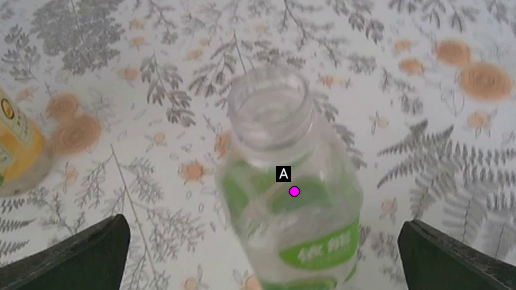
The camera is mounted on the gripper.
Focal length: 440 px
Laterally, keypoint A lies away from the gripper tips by 12 mm to the right.
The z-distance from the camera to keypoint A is 169 mm.
